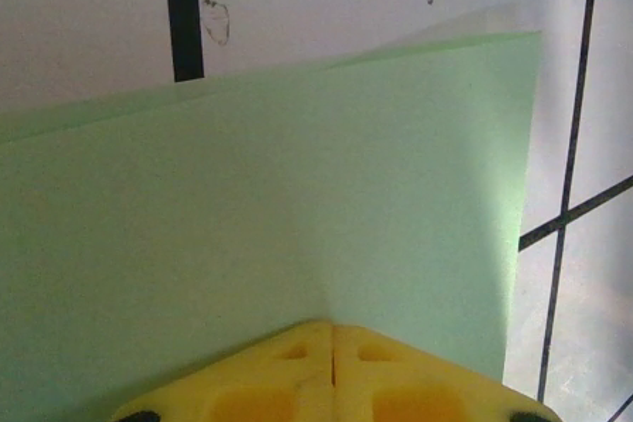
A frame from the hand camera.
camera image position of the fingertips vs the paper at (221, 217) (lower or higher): Lower.
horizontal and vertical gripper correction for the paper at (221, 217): 14 mm left, 31 mm up.
